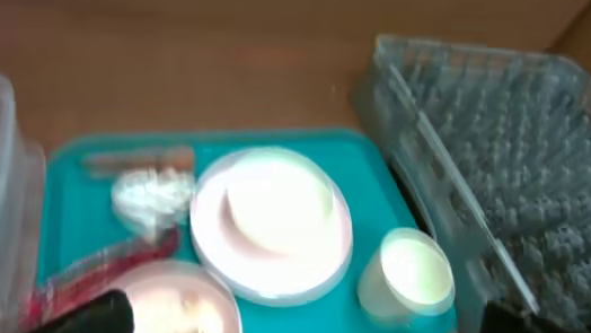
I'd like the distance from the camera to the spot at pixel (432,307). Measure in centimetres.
about 33 cm

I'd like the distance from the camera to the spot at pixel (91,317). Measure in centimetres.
about 8 cm

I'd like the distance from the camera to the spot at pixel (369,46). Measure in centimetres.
about 75 cm

